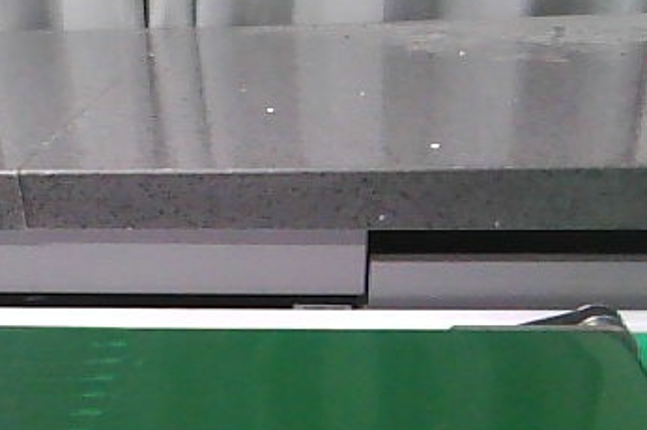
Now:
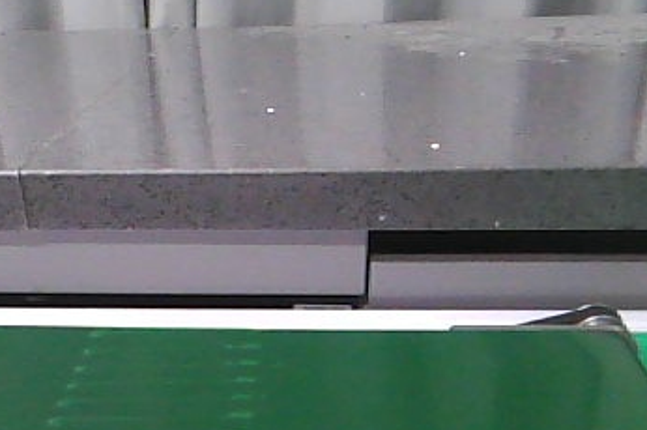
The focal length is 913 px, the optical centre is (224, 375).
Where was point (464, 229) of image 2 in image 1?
[464, 228]
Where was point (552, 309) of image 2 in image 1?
[553, 309]
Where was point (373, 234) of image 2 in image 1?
[373, 234]
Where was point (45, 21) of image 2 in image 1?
[44, 21]
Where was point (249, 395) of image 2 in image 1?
[249, 395]
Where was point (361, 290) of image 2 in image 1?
[361, 290]
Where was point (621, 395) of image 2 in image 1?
[622, 395]
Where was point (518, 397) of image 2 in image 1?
[519, 397]
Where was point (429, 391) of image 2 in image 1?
[429, 392]
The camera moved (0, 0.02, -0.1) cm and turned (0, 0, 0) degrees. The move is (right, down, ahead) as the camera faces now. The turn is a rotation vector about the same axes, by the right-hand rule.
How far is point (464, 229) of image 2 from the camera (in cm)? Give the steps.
Match in image 1: (464, 228)
Lens distortion: small
Without the rotation = (464, 228) rotated by (0, 0, 0) degrees = (464, 228)
Disparity in y = 228 - 229 = -1 px, too small to triangulate
Depth: about 53.0 cm
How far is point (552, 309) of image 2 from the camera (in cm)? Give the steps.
Match in image 1: (553, 309)
Lens distortion: small
Without the rotation = (553, 309) rotated by (0, 0, 0) degrees = (553, 309)
Disparity in x = 553 - 552 = 1 px, too small to triangulate
Depth: about 55.6 cm
